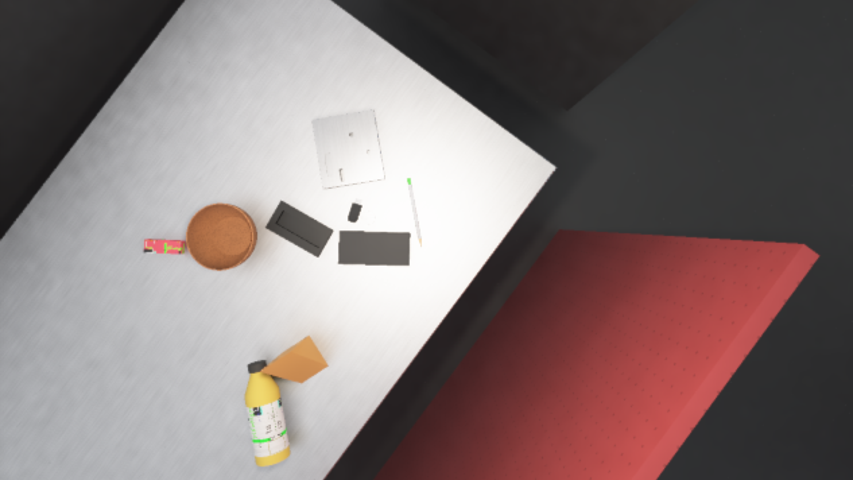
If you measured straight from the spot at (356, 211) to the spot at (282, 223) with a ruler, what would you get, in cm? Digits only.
13.0
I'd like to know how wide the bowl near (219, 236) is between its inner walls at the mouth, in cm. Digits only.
10.5
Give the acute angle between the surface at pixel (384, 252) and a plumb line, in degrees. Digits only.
90
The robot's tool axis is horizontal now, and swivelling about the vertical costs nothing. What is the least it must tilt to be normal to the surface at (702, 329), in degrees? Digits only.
0
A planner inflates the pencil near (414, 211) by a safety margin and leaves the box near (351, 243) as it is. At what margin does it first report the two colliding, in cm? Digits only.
0.9
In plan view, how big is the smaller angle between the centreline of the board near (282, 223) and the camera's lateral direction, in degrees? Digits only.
30
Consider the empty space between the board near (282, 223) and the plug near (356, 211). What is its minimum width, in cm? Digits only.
2.9
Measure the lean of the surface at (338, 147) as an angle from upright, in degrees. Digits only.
89
